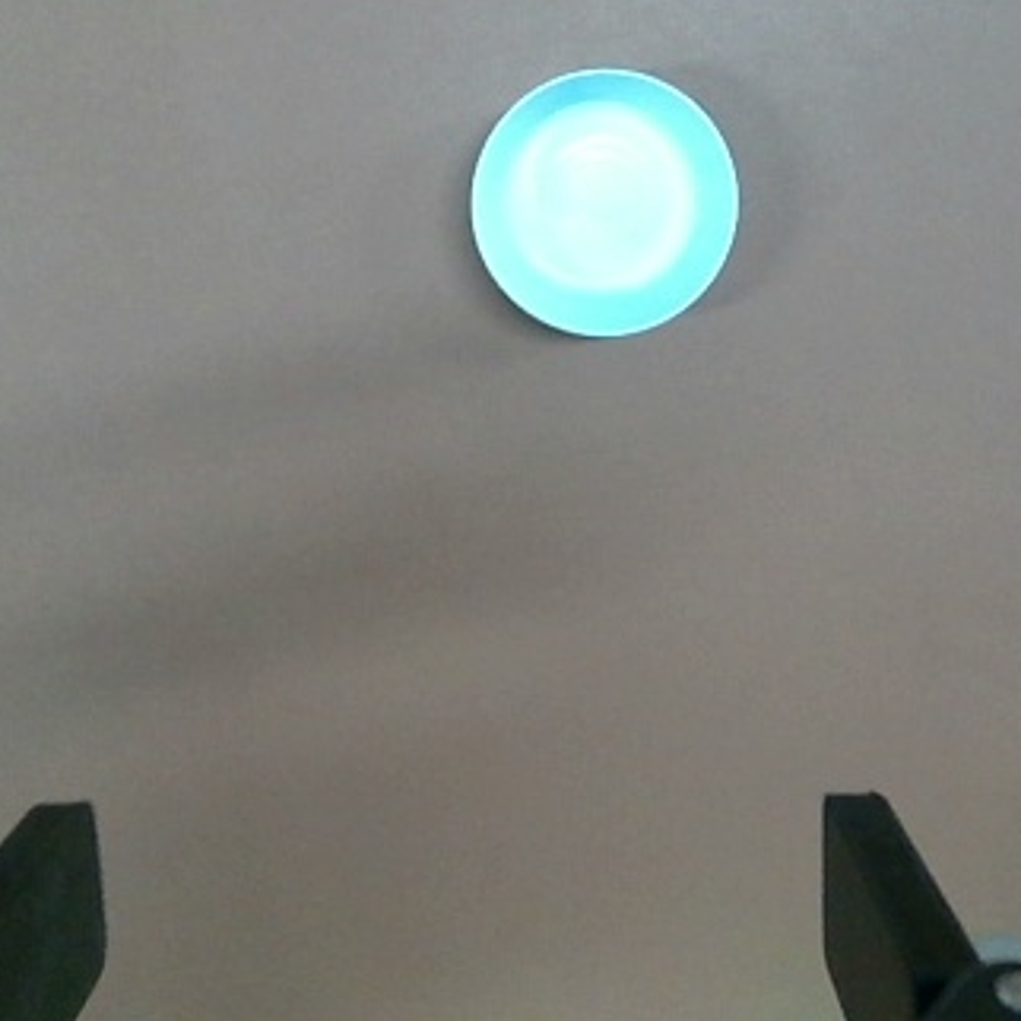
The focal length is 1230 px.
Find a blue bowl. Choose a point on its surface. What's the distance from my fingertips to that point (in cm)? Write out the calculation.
Where the fingertips would meet: at (463, 816), depth ≈ 16.4 cm
Blue bowl: at (604, 182), depth ≈ 59.1 cm
Forward = object depth - fingertip depth = 59.1 - 16.4 = 42.7 cm
Right of the fingertips ≈ 4.0 cm
Down from the fingertips ≈ -15.0 cm
Straight-line distance = sqrt(forward^2 + right^2 + down^2) = sqrt(42.7^2 + 4.0^2 + (-15.0)^2) = 45.4 cm
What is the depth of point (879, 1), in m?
0.58
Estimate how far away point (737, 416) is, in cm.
61.9
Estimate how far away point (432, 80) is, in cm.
58.8
